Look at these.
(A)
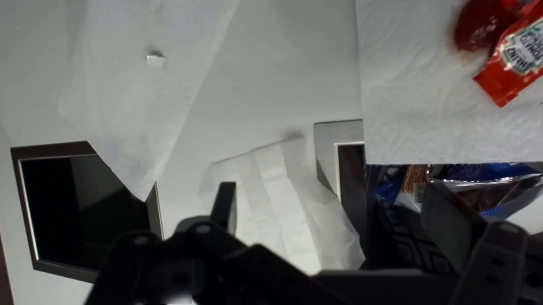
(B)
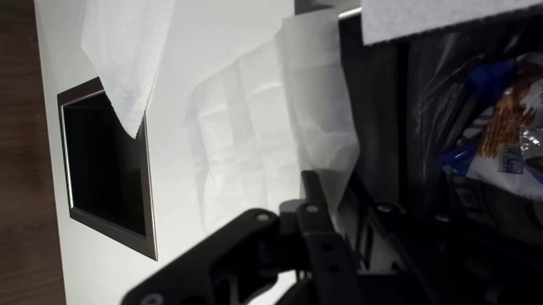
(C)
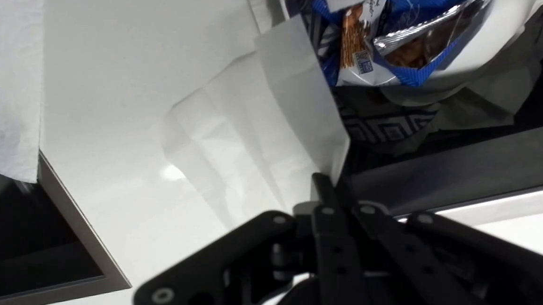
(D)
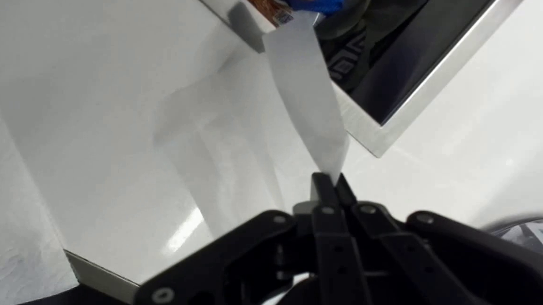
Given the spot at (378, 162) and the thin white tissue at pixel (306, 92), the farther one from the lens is the spot at (378, 162).
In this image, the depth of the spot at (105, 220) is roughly 23.0 centimeters.
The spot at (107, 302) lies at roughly 24.9 centimeters from the camera.
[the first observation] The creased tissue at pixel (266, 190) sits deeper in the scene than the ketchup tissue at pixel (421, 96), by 7.0 centimeters.
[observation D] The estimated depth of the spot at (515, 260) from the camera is 9.9 centimeters.
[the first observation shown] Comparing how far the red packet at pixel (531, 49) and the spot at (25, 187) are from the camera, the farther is the spot at (25, 187).
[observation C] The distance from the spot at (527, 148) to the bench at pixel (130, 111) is 27.6 centimeters.
